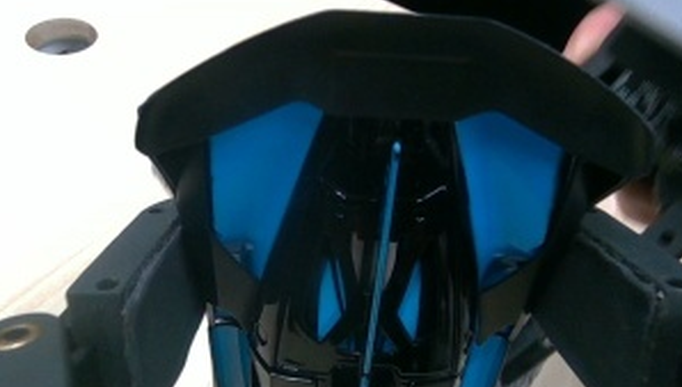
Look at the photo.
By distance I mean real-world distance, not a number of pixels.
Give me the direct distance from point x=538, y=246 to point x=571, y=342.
1.7 cm
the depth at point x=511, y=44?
6.2 cm
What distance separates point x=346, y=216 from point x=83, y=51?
35.6 cm
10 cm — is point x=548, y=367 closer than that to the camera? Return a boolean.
false
